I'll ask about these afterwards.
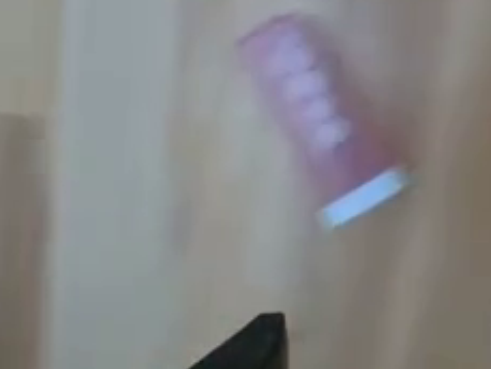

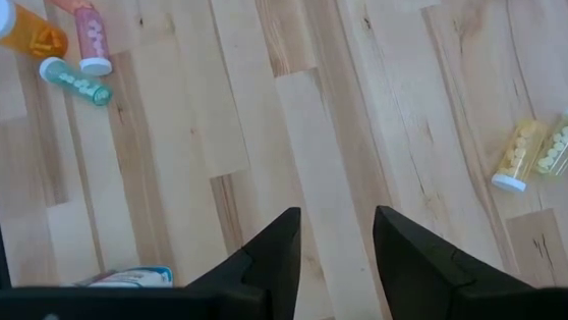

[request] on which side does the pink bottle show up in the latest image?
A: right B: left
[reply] B: left
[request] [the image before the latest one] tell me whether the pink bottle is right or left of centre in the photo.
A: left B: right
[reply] B: right
